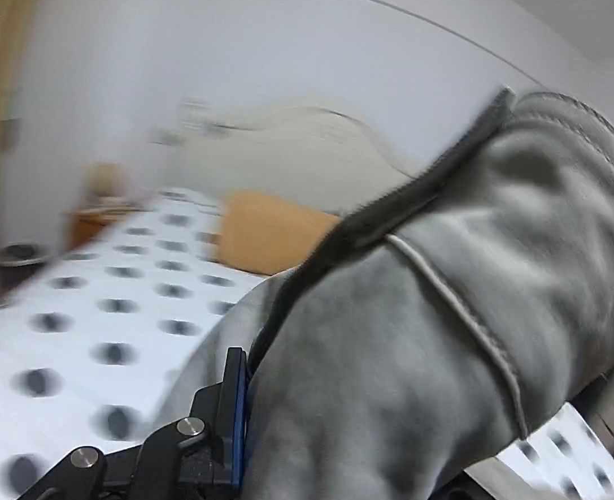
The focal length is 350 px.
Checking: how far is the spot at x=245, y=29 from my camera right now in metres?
1.49 meters.
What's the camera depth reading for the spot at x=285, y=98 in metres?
1.61 meters.
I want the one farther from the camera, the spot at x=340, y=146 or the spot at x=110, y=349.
The spot at x=340, y=146.
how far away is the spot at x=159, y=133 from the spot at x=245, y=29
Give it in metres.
0.70 meters.
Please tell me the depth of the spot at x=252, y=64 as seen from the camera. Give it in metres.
1.55 meters.
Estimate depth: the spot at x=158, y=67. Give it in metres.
1.51 meters.
